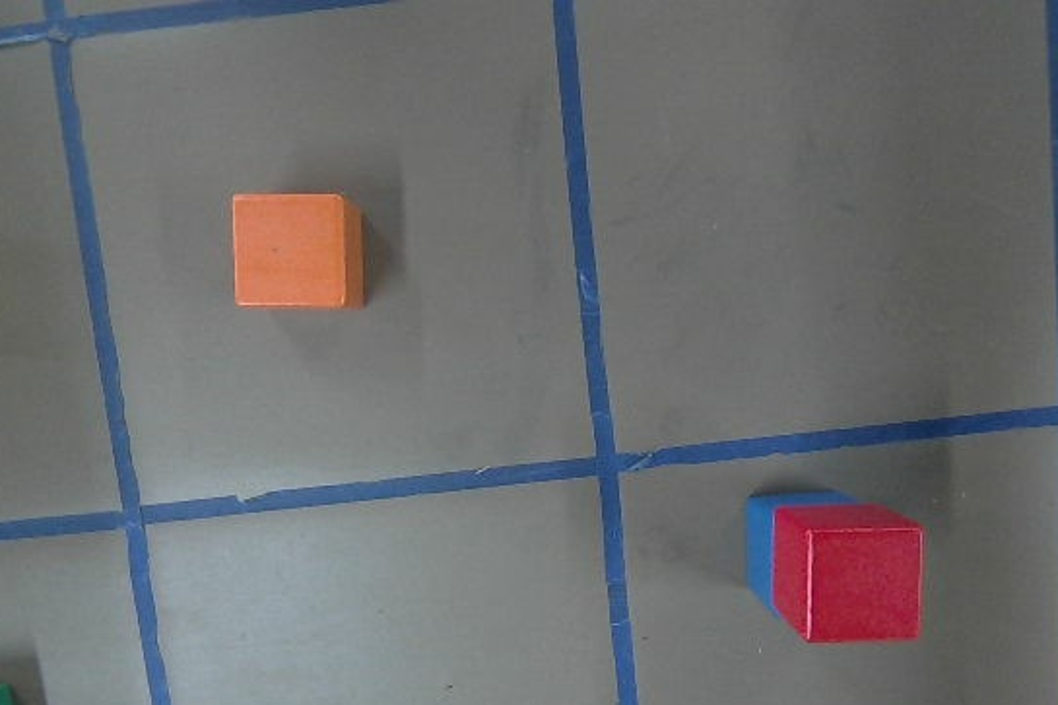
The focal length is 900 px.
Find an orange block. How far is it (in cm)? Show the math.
Pixel: (296, 241)
Edge pixels: (233, 251), (362, 251)
Size in the image = 362 − 233 = 129 px
Actual size ≈ 5.8 cm
Distance from the camera = focal length × actual size / size in the image = 900 × 5.8 / 129 = 40.5 cm
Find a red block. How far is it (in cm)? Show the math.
Pixel: (849, 562)
Edge pixels: (775, 571), (921, 571)
Size in the image = 921 − 775 = 146 px
Actual size ≈ 6.1 cm
Distance from the camera = focal length × actual size / size in the image = 900 × 6.1 / 146 = 37.6 cm
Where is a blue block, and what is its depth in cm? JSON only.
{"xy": [761, 505], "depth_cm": 44.8}
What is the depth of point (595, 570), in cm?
47.2
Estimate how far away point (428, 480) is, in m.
0.465
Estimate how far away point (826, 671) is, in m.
0.480
